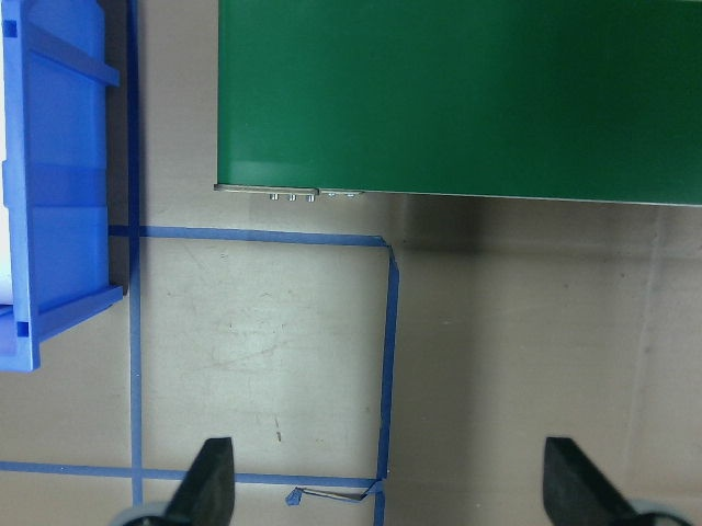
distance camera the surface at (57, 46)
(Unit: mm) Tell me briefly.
From the viewpoint of this photo, the surface at (57, 46) is 357 mm away.
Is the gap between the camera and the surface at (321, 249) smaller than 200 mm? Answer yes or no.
no
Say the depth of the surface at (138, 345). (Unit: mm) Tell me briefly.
In this image, the depth of the surface at (138, 345) is roughly 484 mm.
